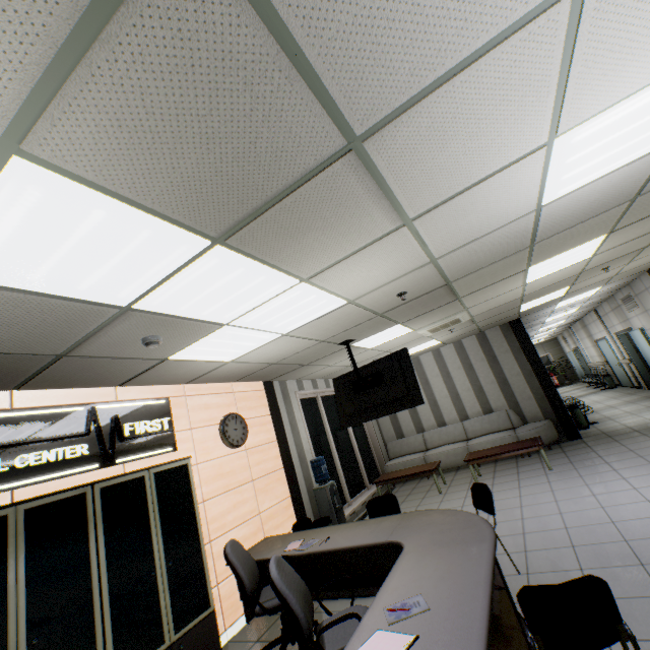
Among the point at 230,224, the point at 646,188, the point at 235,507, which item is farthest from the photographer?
the point at 235,507

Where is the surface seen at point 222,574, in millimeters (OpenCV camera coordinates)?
(-1357, 3314, 4320)

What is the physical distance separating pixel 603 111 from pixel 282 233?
2.12 meters

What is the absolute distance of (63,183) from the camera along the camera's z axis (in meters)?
1.38

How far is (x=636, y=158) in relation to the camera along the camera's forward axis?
2.68 m

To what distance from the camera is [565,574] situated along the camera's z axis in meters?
3.26

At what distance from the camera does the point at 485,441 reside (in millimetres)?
8305

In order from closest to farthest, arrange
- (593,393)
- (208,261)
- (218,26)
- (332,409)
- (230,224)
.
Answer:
(218,26)
(230,224)
(208,261)
(332,409)
(593,393)

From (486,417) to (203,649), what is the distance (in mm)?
8099

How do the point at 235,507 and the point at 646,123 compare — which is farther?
the point at 235,507

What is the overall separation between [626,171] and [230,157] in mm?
3339

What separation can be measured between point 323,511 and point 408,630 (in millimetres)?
4624

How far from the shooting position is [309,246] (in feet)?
7.89

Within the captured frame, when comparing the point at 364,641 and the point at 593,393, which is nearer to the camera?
the point at 364,641

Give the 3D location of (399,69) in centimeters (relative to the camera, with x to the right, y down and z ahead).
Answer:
(31, -106, 135)

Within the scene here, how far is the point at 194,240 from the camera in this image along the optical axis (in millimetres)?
1961

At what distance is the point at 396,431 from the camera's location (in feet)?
33.6

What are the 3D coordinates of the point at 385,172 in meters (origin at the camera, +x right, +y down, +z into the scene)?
(0.35, -0.90, 1.91)

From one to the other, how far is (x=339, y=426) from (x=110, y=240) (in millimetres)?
7967

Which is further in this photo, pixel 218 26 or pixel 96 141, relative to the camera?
pixel 96 141

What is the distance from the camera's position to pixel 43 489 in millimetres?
3170

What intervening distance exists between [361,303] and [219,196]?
247cm

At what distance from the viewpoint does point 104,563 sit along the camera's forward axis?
2.89m
